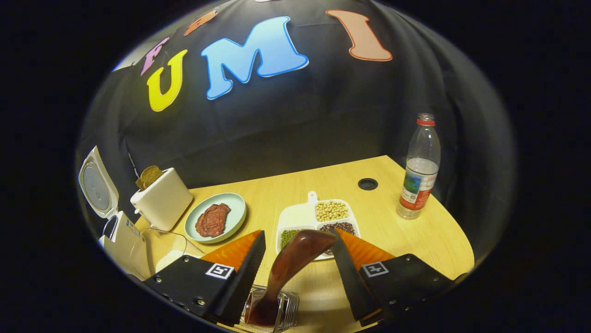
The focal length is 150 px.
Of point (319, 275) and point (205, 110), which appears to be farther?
point (205, 110)

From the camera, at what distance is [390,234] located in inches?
7.91

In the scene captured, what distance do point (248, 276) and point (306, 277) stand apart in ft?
0.513

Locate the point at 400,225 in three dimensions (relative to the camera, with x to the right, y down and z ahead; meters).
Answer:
(0.196, 0.120, 0.208)

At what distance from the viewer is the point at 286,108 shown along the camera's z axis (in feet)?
1.198

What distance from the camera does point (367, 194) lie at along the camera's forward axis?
31.0cm

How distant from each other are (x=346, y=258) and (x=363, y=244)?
0.023 metres

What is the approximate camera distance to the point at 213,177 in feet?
1.664

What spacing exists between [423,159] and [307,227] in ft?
0.791

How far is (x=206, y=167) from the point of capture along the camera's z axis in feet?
1.586

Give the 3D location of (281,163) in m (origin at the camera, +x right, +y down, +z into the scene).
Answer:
(-0.047, -0.020, 0.459)

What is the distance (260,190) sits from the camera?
43.0cm

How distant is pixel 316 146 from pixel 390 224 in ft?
1.000

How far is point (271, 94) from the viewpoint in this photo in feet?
1.134

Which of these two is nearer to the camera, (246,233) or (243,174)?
(246,233)

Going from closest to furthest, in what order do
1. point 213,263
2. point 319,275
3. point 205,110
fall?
point 213,263 < point 319,275 < point 205,110

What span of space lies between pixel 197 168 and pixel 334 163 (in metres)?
0.509

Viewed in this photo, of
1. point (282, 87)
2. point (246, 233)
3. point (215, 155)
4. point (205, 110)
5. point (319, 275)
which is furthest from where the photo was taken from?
point (215, 155)

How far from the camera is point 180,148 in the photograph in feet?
1.459

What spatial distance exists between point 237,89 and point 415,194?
0.500 m

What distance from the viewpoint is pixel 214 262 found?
0.217 ft

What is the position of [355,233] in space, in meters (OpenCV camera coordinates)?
(0.103, 0.126, 0.220)
